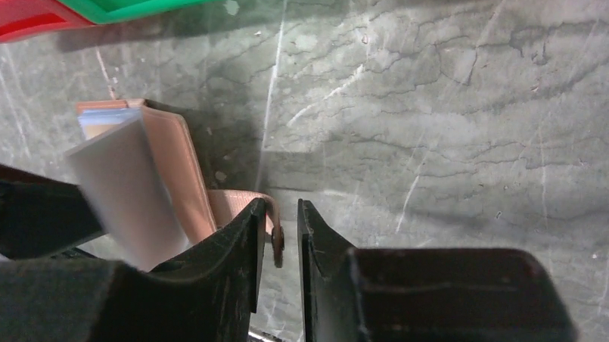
The left/right displacement of the green bin at (108, 5) relative to the tool tip is 7.1 centimeters to the left.
Distance from the claw tips to the red bin at (13, 13) is estimated at 17.3 centimeters.
Relative to the camera, the green bin at (108, 5) sits at a depth of 13.3 centimeters.
